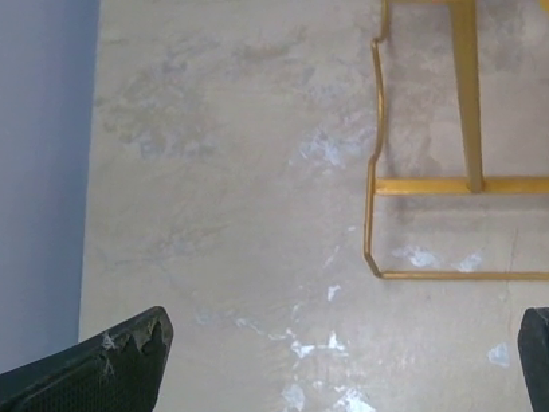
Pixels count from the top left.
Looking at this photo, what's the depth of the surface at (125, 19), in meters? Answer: It's roughly 0.592 m from the lens.
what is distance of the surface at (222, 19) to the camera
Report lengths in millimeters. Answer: It's 554 mm away.
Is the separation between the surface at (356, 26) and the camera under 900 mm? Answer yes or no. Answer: yes
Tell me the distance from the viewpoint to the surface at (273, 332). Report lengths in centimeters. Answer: Somewhere near 45.2 cm.
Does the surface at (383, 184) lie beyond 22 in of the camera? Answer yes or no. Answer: no
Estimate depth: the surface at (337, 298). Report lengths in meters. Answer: 0.442 m.
